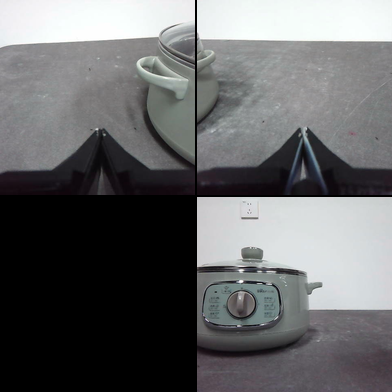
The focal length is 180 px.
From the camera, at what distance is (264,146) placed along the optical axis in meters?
0.288

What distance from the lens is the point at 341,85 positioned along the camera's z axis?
42.8cm

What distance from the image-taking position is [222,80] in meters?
0.501

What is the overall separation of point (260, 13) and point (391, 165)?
0.730 m

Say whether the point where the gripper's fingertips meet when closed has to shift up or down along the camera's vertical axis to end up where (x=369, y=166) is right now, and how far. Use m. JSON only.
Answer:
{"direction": "down", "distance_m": 0.067}

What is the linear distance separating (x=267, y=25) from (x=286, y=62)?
297 mm

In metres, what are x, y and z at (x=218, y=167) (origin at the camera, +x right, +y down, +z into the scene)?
(-0.106, 0.098, 0.263)

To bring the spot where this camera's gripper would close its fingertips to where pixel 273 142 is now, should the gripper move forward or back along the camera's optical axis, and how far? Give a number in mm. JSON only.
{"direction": "forward", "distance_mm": 160}

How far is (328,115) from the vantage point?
33.9 cm

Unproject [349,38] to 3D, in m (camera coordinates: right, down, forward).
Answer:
(0.218, -0.233, 0.717)

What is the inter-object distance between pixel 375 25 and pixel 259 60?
444 mm

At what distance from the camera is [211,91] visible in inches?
13.79

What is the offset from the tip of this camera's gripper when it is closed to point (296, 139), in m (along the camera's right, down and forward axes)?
(-0.005, -0.001, -0.026)

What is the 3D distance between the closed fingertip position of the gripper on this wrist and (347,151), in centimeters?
15.9

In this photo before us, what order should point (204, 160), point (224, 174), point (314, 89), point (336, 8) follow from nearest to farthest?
point (224, 174), point (204, 160), point (314, 89), point (336, 8)

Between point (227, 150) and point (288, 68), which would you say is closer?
point (227, 150)

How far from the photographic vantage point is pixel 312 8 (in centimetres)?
69.7

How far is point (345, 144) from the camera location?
27.7cm

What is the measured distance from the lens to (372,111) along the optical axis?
0.336 m

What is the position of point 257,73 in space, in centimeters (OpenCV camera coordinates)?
(-10.4, -6.8, 52.1)

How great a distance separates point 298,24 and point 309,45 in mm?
104

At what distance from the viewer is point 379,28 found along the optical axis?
667 millimetres

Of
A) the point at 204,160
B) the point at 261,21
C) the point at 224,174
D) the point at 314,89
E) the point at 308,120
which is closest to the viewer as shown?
the point at 224,174

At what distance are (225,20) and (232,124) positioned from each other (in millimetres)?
644

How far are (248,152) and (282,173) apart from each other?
0.236 m

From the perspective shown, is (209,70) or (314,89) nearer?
(209,70)

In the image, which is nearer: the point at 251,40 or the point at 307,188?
the point at 307,188
